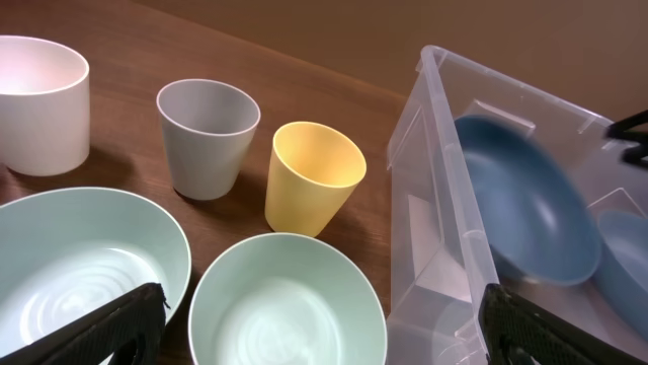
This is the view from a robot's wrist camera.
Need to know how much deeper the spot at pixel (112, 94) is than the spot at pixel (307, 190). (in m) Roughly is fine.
0.12 m
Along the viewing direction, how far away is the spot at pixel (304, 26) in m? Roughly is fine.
0.55 m
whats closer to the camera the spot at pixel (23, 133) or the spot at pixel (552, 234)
The spot at pixel (23, 133)
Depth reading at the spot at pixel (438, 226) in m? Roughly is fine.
0.23 m
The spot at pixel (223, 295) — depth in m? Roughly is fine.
0.22 m
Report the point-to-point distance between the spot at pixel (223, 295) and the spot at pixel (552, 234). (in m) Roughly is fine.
0.37 m
